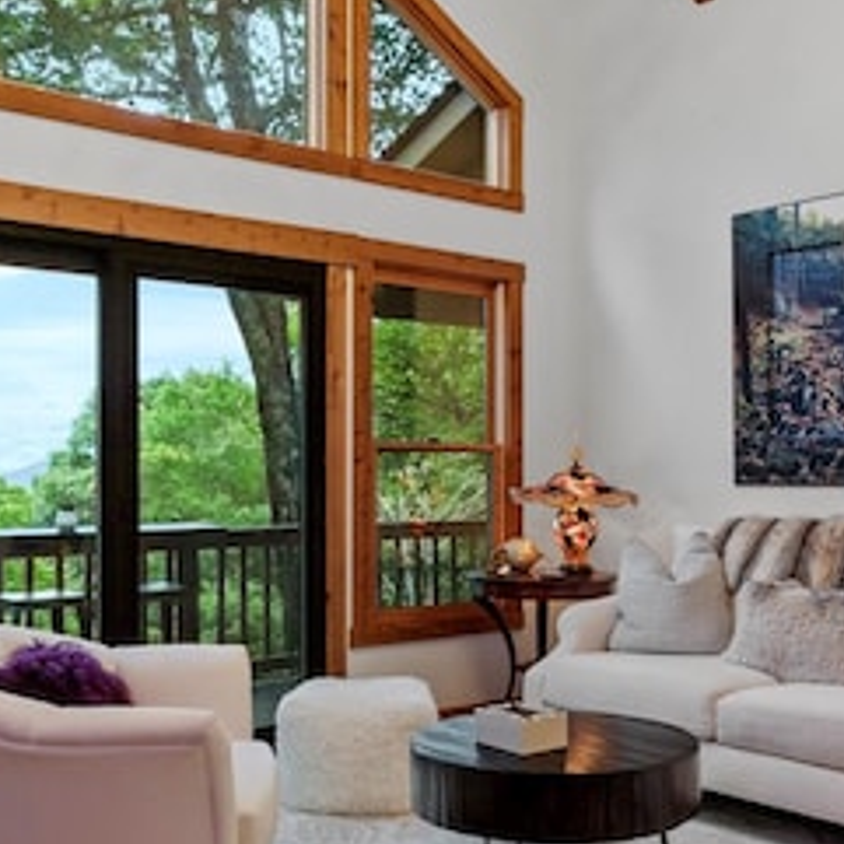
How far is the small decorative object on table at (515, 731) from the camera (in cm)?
322.3
